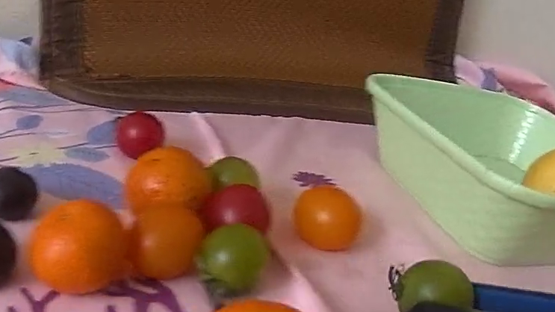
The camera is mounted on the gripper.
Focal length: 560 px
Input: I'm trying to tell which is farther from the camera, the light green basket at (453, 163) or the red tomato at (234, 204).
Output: light green basket
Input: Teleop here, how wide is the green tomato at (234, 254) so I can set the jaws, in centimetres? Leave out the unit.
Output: 2.5
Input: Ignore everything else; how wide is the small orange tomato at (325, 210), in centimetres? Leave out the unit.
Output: 3.2
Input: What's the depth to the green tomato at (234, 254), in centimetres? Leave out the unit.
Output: 21.2
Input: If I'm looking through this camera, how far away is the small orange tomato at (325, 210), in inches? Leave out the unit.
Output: 10.0
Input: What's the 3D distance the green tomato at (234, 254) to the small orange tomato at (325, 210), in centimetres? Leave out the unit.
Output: 6.1
